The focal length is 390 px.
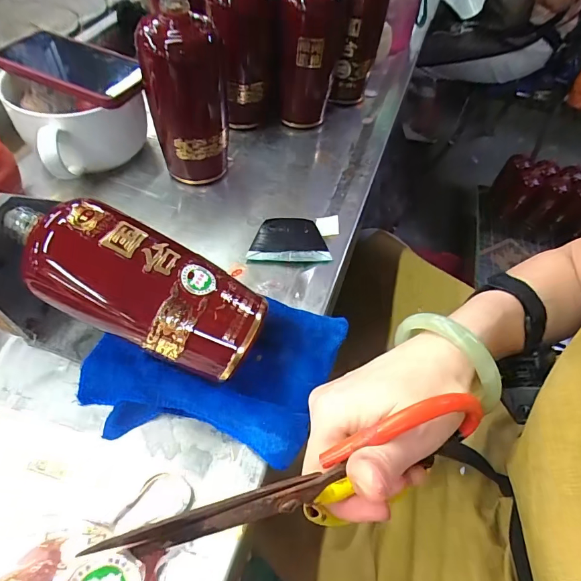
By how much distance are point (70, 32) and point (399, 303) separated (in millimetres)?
680

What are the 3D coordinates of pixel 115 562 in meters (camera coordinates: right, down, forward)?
(-0.066, 0.102, 0.148)

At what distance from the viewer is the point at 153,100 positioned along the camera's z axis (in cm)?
41.7

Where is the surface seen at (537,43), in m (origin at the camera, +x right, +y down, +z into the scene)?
(0.808, -0.810, 1.289)

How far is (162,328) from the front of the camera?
0.267 m

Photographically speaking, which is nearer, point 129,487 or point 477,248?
point 129,487

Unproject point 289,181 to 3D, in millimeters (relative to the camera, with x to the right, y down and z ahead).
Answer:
(-1, -142, 514)

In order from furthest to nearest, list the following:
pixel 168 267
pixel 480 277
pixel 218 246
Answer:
pixel 480 277, pixel 218 246, pixel 168 267

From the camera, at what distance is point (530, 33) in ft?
4.075

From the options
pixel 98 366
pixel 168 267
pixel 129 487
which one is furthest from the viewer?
pixel 98 366

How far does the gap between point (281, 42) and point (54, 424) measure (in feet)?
1.763

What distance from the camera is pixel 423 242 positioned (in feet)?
4.998

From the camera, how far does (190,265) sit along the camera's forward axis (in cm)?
28.0

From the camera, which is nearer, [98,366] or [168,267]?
[168,267]

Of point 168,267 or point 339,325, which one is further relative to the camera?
point 339,325

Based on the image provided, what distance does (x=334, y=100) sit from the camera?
0.620 metres

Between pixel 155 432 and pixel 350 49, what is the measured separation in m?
0.552

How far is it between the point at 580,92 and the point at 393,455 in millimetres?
1727

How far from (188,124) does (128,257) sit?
247 mm

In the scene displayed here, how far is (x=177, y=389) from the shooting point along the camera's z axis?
0.308 meters

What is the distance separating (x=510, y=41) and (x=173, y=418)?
1.567m

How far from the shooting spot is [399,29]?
0.769m

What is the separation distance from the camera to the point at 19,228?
0.918ft
